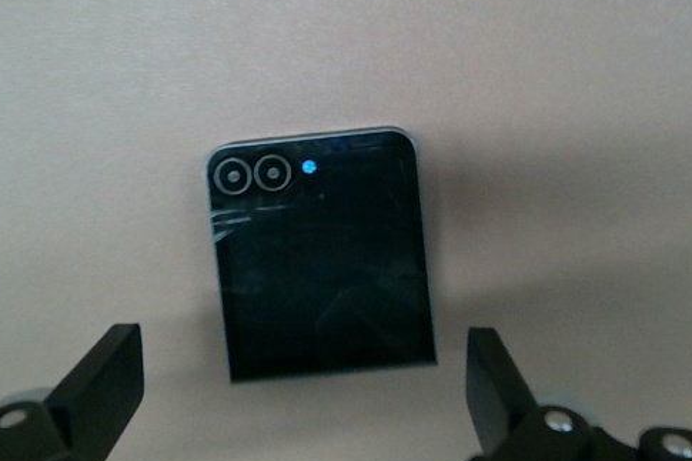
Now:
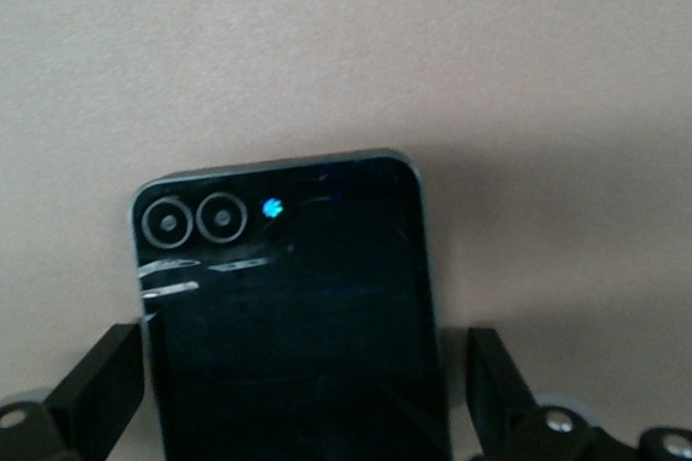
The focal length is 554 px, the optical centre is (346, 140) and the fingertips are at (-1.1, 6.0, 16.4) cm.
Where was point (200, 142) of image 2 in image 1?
[252, 119]
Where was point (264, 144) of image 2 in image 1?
[300, 122]
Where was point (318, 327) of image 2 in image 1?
[342, 255]
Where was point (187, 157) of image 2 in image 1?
[243, 131]
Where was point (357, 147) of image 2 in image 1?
[370, 125]
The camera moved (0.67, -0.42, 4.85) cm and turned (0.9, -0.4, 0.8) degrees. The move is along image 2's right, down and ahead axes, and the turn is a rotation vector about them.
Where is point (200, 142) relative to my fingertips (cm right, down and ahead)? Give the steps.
Same point in image 1: (252, 119)
Lens distortion: small
Without the rotation = (252, 119) rotated by (-0.9, 0.4, -0.8) degrees = (256, 129)
Disparity in x = 256 - 200 = 56 px
Pixels from centre = 256 - 346 = -90 px
Depth = (focal length * move right - pixels from centre * move ahead) / disparity = (554 * 0.67 - (-90) * 4.85) / 56 = (371.18 - (-436.5)) / 56 = 807.68 / 56 = 14.4 cm
Right of the camera = (x - centre x) * depth / focal length = (200 - 346) * 14.4 / 554 = -3.8 cm
Down from the camera = (y - centre y) * depth / focal length = (142 - 140) * 14.4 / 554 = 0.1 cm
Offset = (right, down, depth) - fingertips = (-3.8, 0.1, 14.4) - (-1.1, 6.0, 16.4) = (-2.7, -5.9, -2.0) cm
Is that point where the fingertips would close? no
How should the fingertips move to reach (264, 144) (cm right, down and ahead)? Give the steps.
Same point in image 1: (300, 122)
Lens distortion: small
Without the rotation = (300, 122) rotated by (-0.9, 0.4, -0.8) degrees = (304, 131)
Disparity in x = 304 - 264 = 40 px
Pixels from centre = 304 - 346 = -42 px
Depth = (focal length * move right - pixels from centre * move ahead) / disparity = (554 * 0.67 - (-42) * 4.85) / 40 = (371.18 - (-203.7)) / 40 = 574.88 / 40 = 14.4 cm
Right of the camera = (x - centre x) * depth / focal length = (264 - 346) * 14.4 / 554 = -2.1 cm
Down from the camera = (y - centre y) * depth / focal length = (144 - 140) * 14.4 / 554 = 0.1 cm
Offset = (right, down, depth) - fingertips = (-2.1, 0.1, 14.4) - (-1.1, 6.0, 16.4) = (-1.0, -5.9, -2.0) cm
Is that point where the fingertips would close? no
